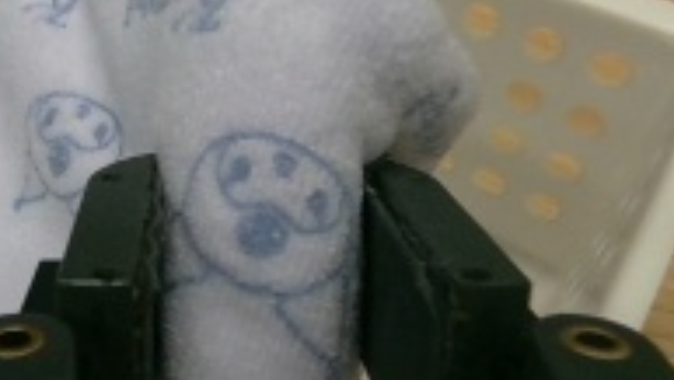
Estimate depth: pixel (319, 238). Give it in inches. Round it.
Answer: Pixel (319, 238) is at a depth of 4 in.
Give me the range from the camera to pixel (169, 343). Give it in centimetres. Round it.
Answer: The estimated depth of pixel (169, 343) from the camera is 9 cm.
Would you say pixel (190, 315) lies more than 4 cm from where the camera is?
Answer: Yes
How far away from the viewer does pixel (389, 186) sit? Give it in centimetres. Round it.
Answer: Pixel (389, 186) lies at roughly 10 cm from the camera.
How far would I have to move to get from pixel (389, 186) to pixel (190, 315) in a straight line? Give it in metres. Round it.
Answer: Measured in 3D, the distance from pixel (389, 186) to pixel (190, 315) is 0.03 m.
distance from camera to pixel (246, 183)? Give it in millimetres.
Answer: The camera sees pixel (246, 183) at a depth of 90 mm.
